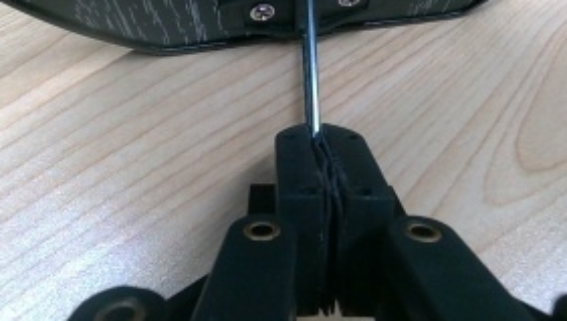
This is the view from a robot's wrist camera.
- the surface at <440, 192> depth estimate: 114 mm.
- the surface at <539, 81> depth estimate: 131 mm.
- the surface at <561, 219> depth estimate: 110 mm.
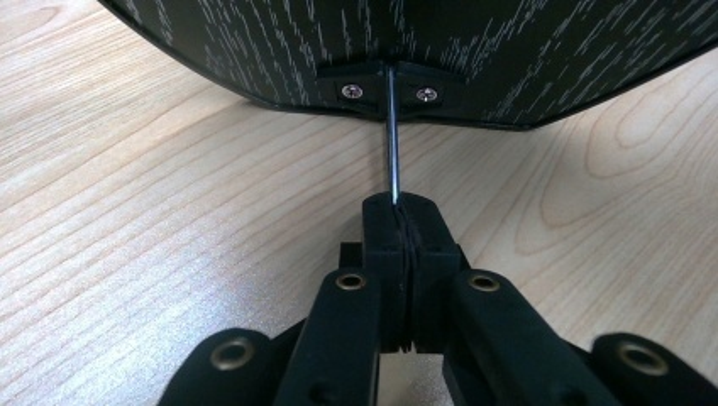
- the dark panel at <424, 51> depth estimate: 95 mm.
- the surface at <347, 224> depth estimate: 117 mm.
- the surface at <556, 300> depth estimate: 105 mm.
